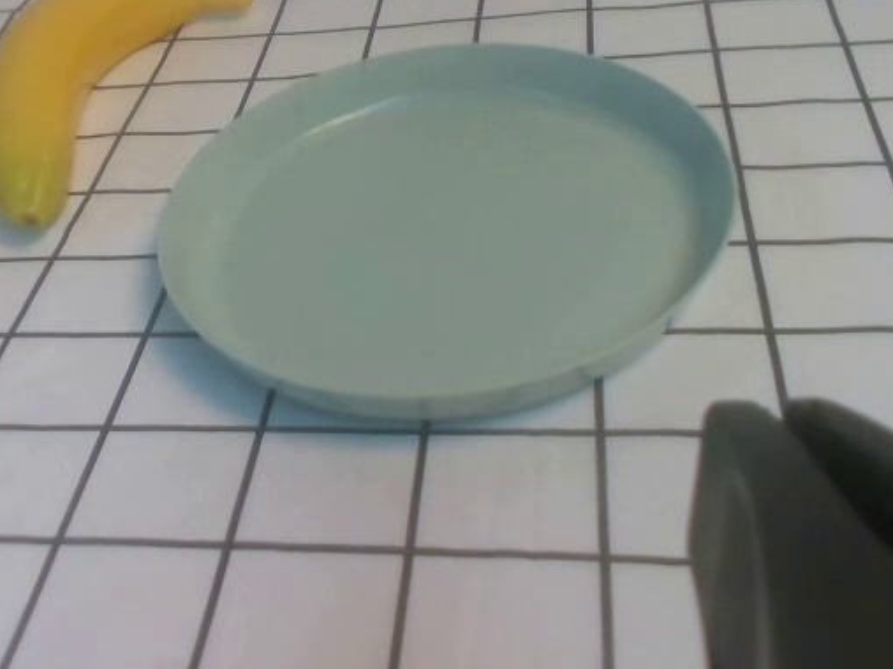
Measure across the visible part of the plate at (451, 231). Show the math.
Actual size ≈ 18.7 cm
Opposite edges: (160, 268), (735, 196)
Size in the image = √((735 - 160)² + (268 - 196)²) = 579 px
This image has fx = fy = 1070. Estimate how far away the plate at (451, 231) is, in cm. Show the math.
Distance from the camera = focal length · actual size / size in the image = 1070 · 18.7 / 579 = 34.6 cm
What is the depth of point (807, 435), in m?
0.106
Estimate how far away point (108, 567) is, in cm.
28.4
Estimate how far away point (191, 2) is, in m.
0.503
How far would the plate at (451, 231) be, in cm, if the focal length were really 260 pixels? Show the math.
Distance from the camera = focal length · actual size / size in the image = 260 · 18.7 / 579 = 8.4 cm
